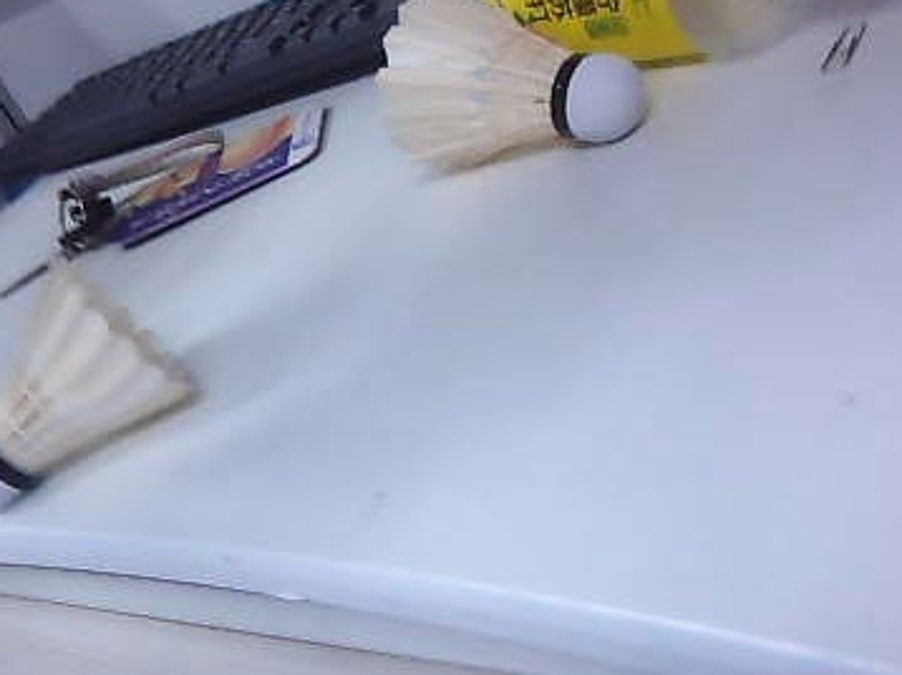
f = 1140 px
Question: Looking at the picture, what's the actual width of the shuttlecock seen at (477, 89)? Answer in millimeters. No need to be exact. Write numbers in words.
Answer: Forty-seven millimetres

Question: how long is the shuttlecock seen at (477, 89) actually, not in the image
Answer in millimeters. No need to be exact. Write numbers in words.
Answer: Eighty millimetres

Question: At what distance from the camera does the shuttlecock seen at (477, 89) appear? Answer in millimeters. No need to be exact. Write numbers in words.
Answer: Three hundred eighty-five millimetres

